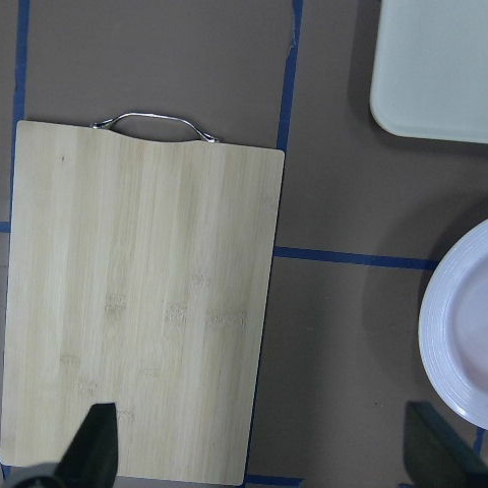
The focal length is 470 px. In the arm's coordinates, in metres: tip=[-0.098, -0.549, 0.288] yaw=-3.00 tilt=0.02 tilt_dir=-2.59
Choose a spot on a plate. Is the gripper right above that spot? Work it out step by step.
Plate: pixel (485, 284)
Where the gripper would land: (229, 275)
Gap right in the picture: about 0.244 m
Gap up in the picture: about -0.016 m
Picture right, in the arm's axes = (cos(yaw), sin(yaw)) = (cos(-3.00), sin(-3.00)) = (-0.990, -0.141)
Picture up, in the arm's axes = (-sin(yaw), cos(yaw)) = (0.141, -0.990)
Move = gap right * picture right + gap up * picture up = 0.244 * (-0.990, -0.141) + (-0.016) * (0.141, -0.990) = (-0.244, -0.019) m
Target = tip + move = (-0.098, -0.549) + (-0.244, -0.019) = (-0.342, -0.568) m
Length of the move = sqrt((-0.244)^2 + (-0.019)^2) = 0.245 m
Lined up (within 0.02 m)? 0.245 >= 0.02, so no
